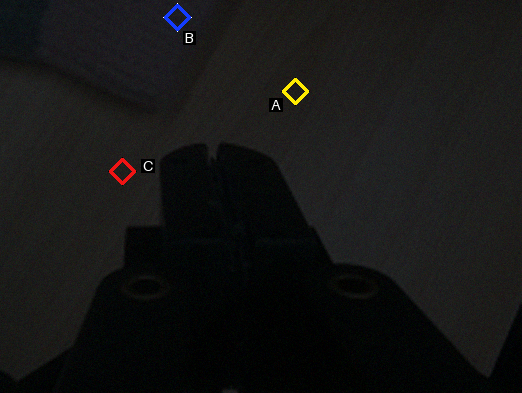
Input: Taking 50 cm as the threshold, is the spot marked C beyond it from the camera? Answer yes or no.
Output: no
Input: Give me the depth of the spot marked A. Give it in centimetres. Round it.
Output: 23
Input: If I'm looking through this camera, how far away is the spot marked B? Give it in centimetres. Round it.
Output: 21
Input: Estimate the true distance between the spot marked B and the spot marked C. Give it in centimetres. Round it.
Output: 6
